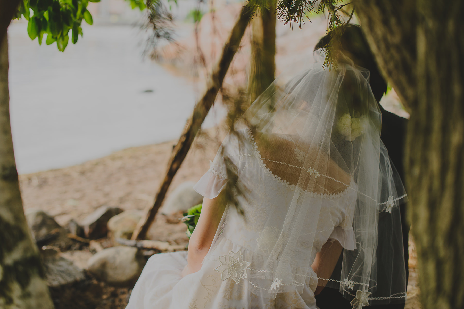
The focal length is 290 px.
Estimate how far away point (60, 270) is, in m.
2.297
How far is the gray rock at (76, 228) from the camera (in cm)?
294.7
